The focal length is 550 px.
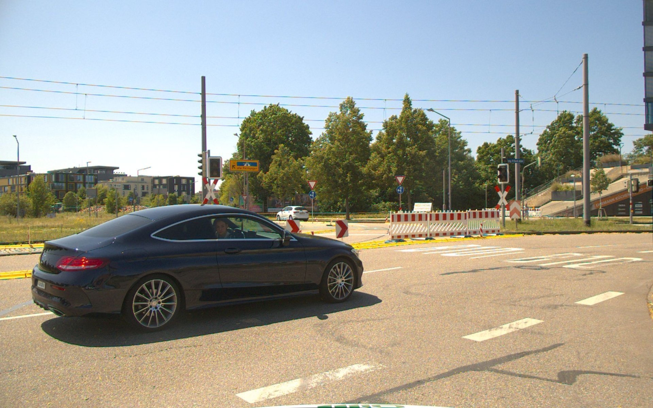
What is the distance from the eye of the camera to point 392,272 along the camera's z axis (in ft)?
37.2

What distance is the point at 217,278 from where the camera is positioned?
6.75m

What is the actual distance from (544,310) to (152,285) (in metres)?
5.16

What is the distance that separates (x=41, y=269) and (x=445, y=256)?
36.2ft

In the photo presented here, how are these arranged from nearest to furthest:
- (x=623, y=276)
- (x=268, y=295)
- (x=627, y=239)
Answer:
(x=268, y=295), (x=623, y=276), (x=627, y=239)

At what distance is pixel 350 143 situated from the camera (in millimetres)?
62507

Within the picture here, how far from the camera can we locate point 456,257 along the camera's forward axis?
47.2 feet

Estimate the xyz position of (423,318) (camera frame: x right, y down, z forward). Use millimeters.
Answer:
(1165, 1429, 7005)

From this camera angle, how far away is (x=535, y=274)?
11.2 meters

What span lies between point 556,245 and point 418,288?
10.7 metres

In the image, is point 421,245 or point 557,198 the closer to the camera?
point 421,245

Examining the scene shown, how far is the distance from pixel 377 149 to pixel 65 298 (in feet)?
175

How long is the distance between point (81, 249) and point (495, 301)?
18.8 feet

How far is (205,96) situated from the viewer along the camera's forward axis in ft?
110

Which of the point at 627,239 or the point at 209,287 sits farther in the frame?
the point at 627,239

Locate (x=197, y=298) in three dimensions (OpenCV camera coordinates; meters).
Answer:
(-1.61, 1.11, 6.58)

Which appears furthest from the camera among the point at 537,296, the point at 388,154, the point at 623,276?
the point at 388,154

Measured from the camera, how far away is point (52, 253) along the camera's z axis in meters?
5.63

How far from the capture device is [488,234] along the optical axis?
924 inches

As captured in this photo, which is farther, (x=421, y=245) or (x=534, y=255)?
(x=421, y=245)

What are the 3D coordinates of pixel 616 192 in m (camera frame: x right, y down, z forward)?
(33.97, -0.92, 65.62)

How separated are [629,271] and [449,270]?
3837 mm

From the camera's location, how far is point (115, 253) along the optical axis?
599 centimetres
